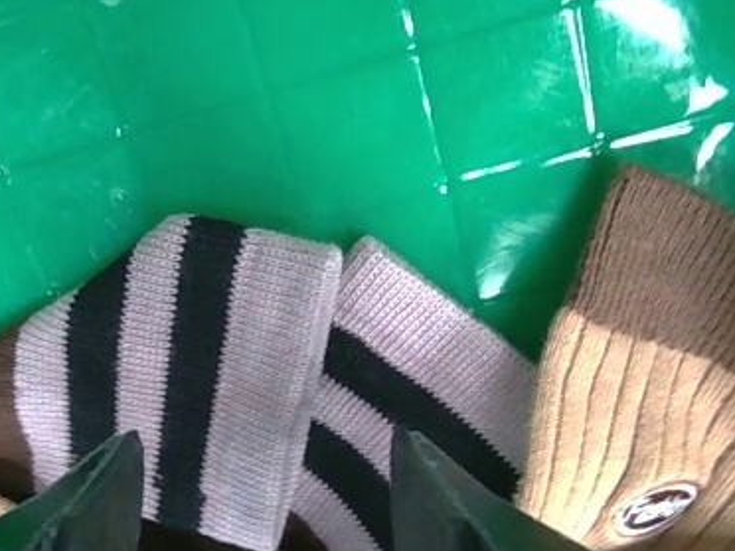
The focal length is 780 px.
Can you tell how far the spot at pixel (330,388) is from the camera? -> About 16.1 cm
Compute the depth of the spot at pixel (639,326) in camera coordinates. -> About 14.8 cm
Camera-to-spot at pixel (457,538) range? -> About 9.1 cm
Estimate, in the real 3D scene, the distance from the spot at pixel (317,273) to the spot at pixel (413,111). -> About 3.4 cm
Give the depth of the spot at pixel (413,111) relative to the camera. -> About 14.5 cm
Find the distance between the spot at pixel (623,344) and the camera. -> About 14.8 cm
